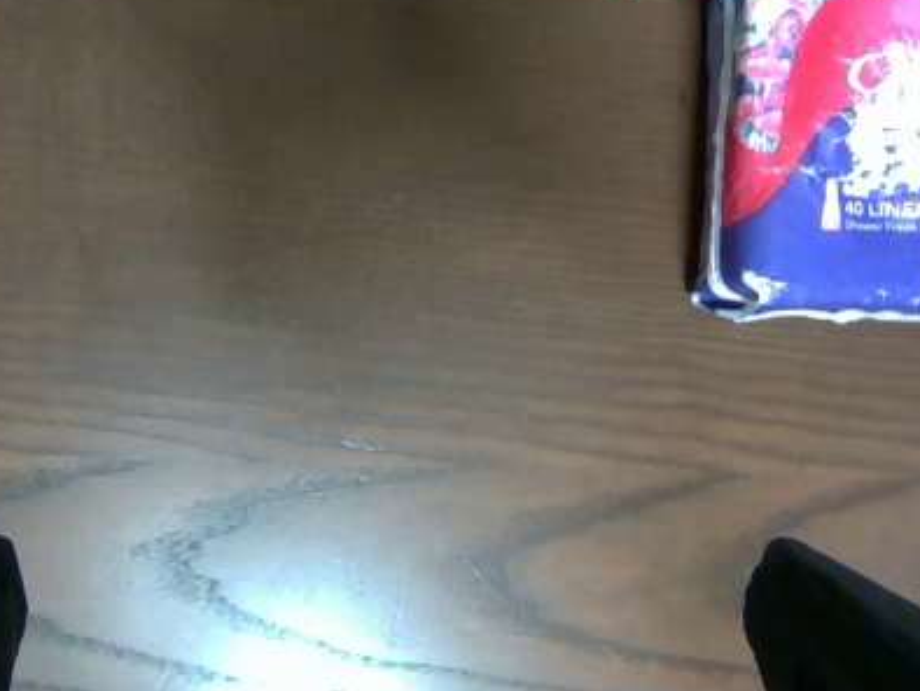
(1) For alignment with the packet near column 909, row 180, would you move the gripper left or right? Tell me briefly.
Solution: The packet near column 909, row 180? right.
(2) Quick check: fingertips to the packet near column 909, row 180, along the approach axis, how far, in millimeters? A rough figure will do. Tell me briefly.
Solution: Looks like 161 mm.
